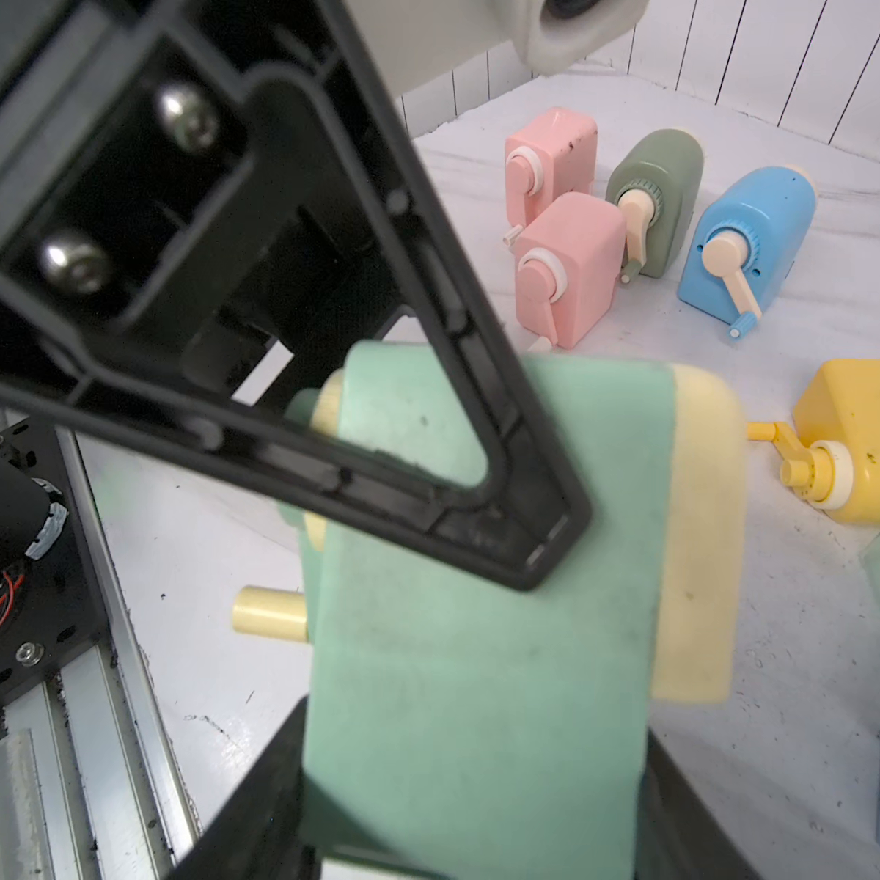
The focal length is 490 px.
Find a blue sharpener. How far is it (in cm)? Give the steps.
Pixel: (751, 230)
Endpoints: (699, 221), (791, 267)
Size in pixels = sqrt((791 - 699)^2 + (267 - 221)^2) = 103 px
Real size ≈ 6.6 cm
Depth = focal length * real size / size in pixels = 490 * 6.6 / 103 = 31.4 cm
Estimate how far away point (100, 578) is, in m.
0.30
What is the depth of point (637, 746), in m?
0.07
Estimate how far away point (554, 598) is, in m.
0.07
